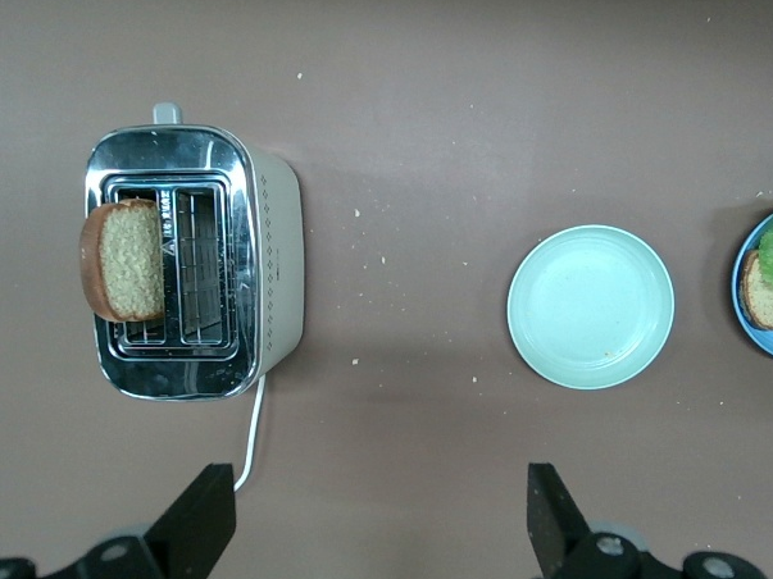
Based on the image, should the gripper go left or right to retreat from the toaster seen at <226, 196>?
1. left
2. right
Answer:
2.
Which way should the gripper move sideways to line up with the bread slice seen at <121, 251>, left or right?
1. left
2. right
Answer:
1.
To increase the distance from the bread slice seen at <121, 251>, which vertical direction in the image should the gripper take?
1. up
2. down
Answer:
2.
